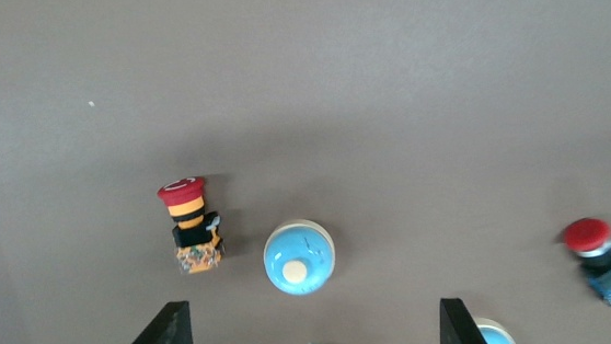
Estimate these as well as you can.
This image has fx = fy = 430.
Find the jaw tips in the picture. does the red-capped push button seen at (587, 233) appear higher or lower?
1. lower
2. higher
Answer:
2.
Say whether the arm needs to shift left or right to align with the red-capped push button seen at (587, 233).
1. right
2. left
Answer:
1.
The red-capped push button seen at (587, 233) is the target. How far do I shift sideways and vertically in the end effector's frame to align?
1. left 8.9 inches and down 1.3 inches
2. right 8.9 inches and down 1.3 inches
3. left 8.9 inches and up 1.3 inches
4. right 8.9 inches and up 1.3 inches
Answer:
2.
